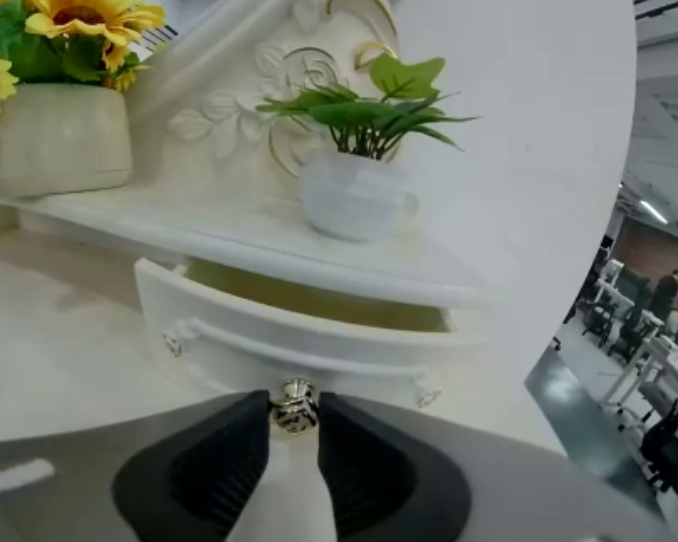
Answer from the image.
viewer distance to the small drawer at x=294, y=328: 10.0 cm
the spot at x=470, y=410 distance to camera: 18.0 cm
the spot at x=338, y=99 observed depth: 10.0 cm
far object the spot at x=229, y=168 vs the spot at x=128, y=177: The spot at x=229, y=168
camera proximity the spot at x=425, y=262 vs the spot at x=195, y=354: The spot at x=195, y=354
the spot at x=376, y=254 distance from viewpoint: 13.4 cm
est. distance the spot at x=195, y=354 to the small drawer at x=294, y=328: 5.5 cm
